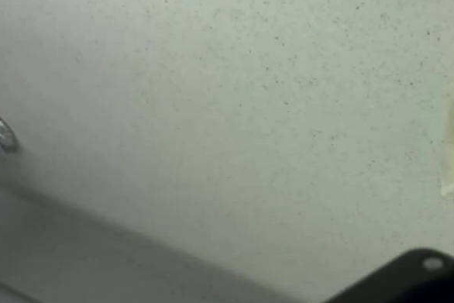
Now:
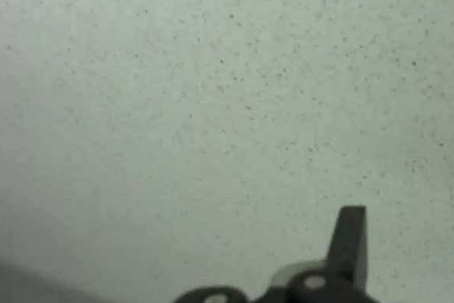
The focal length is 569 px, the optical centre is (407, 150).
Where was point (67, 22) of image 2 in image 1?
[146, 29]
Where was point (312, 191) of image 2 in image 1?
[333, 168]
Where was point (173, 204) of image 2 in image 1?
[222, 169]
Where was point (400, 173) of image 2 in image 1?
[400, 160]
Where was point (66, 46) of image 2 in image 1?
[144, 46]
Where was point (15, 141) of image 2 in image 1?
[94, 112]
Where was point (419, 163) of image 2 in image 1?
[414, 154]
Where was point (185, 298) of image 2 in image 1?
on the gripper
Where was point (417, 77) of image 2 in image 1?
[414, 93]
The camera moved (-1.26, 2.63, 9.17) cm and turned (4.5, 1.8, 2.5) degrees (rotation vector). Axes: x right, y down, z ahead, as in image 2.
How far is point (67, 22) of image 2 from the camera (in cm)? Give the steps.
Match in image 1: (146, 29)
Lens distortion: small
Corrected for the turn = (146, 29) rotated by (-4.5, -1.8, -2.5) degrees = (123, 85)
Shift in y = 85 - 22 = 63 px
Pixels from centre = 85 - 150 = -65 px
Depth = (focal length * move down - pixels from centre * move ahead) / shift = (569 * 2.63 - (-65) * 9.17) / 63 = (1496.47 - (-596.05)) / 63 = 2092.52 / 63 = 33.2 cm
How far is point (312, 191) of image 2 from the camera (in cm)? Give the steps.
Match in image 1: (333, 168)
Lens distortion: small
Corrected for the turn = (333, 168) rotated by (-4.5, -1.8, -2.5) degrees = (316, 217)
Shift in y = 217 - 191 = 26 px
Pixels from centre = 217 - 150 = 67 px
Depth = (focal length * move down - pixels from centre * move ahead) / shift = (569 * 2.63 - 67 * 9.17) / 26 = (1496.47 - 614.39) / 26 = 882.08 / 26 = 33.9 cm
